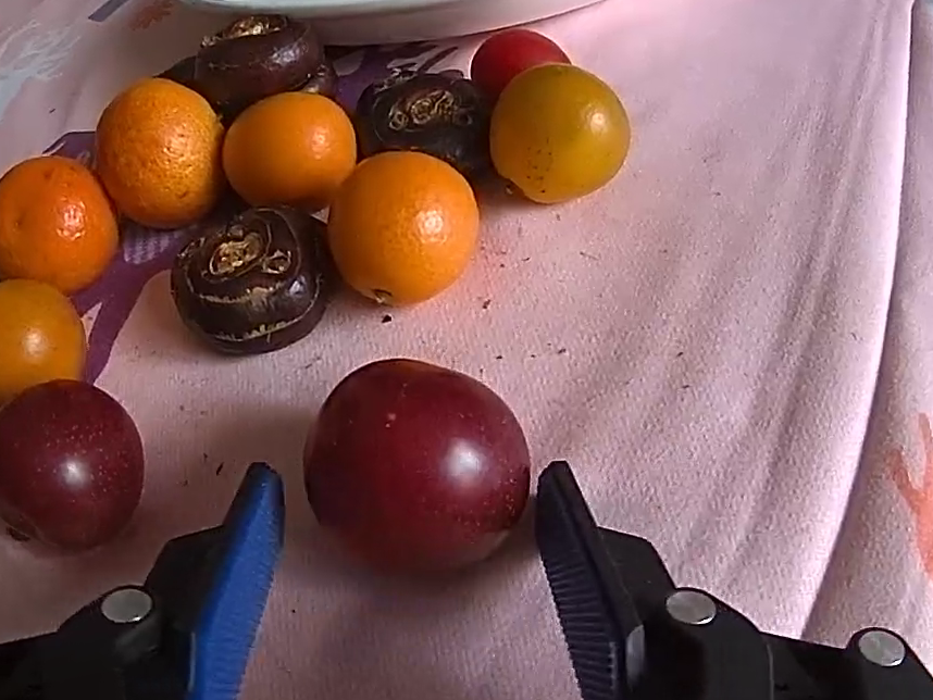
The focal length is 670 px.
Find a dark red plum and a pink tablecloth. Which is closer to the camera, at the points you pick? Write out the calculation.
Dark red plum: at (417, 462), depth ≈ 10.4 cm
Pink tablecloth: at (843, 277), depth ≈ 14.1 cm
Compare the depths: 10.4 < 14.1
Closer to the camera: dark red plum
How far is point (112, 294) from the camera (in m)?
0.195
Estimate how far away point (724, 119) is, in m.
0.188
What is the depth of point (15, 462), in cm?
11.9
